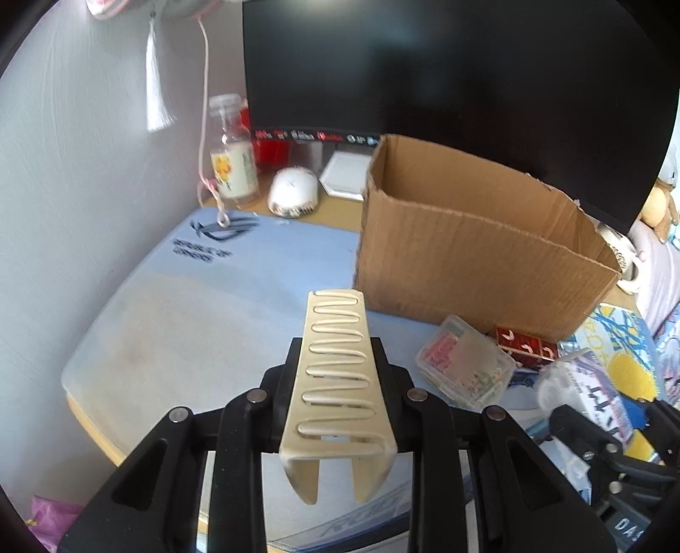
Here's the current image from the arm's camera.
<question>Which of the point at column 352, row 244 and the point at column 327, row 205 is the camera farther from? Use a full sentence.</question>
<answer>Of the point at column 352, row 244 and the point at column 327, row 205, the one farther from the camera is the point at column 327, row 205.</answer>
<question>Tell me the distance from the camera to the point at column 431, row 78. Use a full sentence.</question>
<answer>From the viewpoint of this photo, the point at column 431, row 78 is 7.5 inches away.</answer>
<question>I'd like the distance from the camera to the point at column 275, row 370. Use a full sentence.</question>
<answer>Looking through the camera, the point at column 275, row 370 is about 3.6 inches away.</answer>
